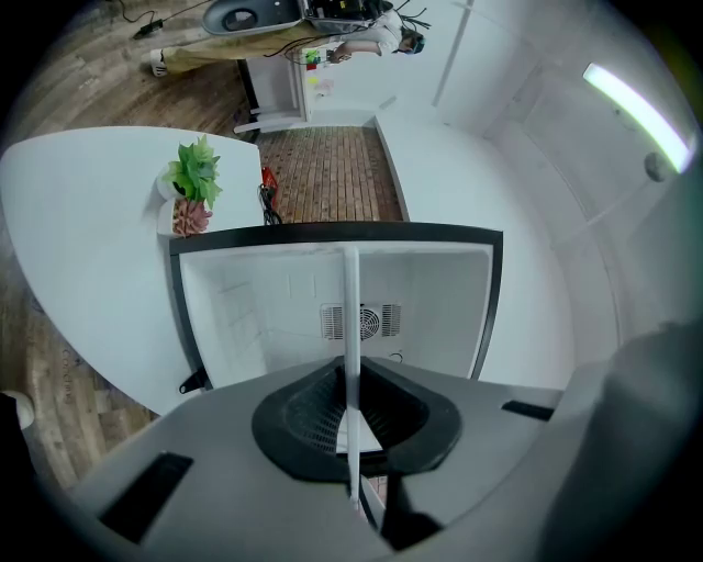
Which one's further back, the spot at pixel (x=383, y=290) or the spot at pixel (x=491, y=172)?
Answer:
The spot at pixel (x=491, y=172)
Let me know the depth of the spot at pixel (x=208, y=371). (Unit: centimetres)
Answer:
~18.2 centimetres
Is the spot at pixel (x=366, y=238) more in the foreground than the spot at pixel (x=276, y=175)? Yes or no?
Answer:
Yes
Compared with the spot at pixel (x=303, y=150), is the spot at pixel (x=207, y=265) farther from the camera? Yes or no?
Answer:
No
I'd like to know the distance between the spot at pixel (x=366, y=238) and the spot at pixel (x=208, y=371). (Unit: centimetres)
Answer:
~29.1 centimetres
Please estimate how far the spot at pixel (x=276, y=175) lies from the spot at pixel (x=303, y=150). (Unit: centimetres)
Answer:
~39.7 centimetres
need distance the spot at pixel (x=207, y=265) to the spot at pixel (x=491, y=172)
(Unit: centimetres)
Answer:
~216.8 centimetres
